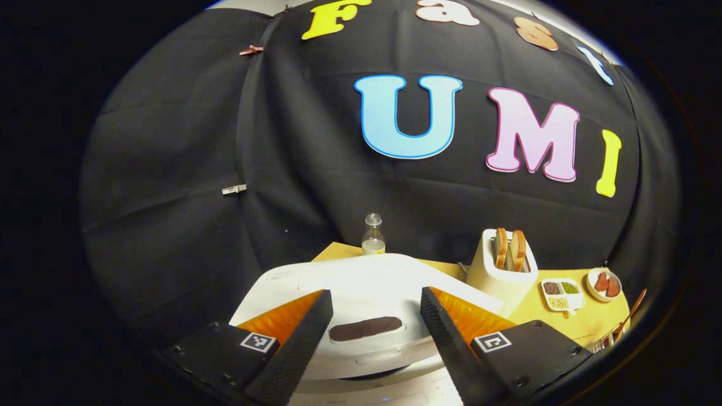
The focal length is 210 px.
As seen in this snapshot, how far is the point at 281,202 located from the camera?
0.77m

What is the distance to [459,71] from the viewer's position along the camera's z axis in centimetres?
42.2

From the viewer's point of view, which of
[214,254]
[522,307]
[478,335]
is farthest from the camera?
[214,254]

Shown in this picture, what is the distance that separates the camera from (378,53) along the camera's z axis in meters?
0.47

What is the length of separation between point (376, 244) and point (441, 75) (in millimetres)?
583

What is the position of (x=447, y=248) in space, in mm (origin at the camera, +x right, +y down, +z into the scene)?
(292, 175, 618)

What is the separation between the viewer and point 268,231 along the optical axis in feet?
2.69

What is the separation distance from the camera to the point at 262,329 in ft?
0.27

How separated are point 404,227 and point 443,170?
24.3 cm

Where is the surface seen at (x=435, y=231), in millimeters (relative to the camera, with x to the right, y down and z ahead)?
(242, 106, 614)

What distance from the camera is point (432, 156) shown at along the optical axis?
54.4 centimetres

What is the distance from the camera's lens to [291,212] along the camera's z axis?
2.546ft

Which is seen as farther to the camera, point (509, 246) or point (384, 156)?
point (384, 156)

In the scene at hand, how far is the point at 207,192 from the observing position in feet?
1.96

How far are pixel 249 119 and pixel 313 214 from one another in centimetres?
52.4

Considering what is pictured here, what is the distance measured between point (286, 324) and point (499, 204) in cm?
63.5

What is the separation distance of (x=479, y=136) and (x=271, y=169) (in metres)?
0.74

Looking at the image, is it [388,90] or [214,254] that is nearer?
[388,90]

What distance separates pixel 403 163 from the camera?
1.896 feet

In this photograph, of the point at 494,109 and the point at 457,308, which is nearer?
the point at 457,308

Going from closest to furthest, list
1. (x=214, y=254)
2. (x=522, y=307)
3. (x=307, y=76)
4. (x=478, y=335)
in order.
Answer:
(x=478, y=335)
(x=522, y=307)
(x=307, y=76)
(x=214, y=254)

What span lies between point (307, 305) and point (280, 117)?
747 millimetres

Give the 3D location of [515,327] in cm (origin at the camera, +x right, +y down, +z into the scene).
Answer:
(7.5, 7.0, 5.8)
